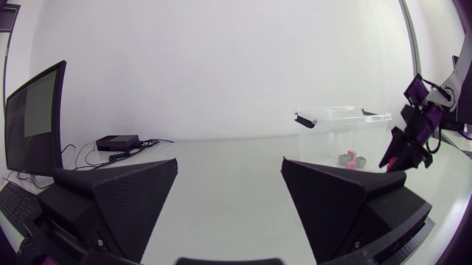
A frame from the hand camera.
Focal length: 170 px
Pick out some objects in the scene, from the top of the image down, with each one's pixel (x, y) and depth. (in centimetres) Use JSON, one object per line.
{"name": "clear plastic box", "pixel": [337, 130], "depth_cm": 32.4}
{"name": "gray block", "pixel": [344, 159], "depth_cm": 35.2}
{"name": "gray block", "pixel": [361, 161], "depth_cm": 36.0}
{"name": "pink block", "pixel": [351, 165], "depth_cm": 36.1}

